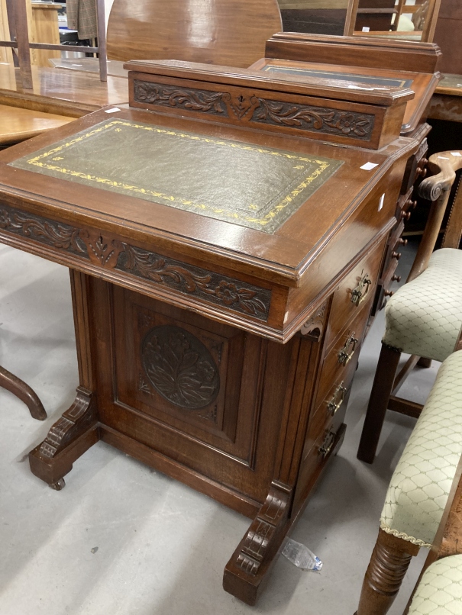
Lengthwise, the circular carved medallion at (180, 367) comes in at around 0.18 metres.
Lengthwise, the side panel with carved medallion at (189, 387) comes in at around 0.50 metres.
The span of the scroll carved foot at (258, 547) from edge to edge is 0.07 metres.
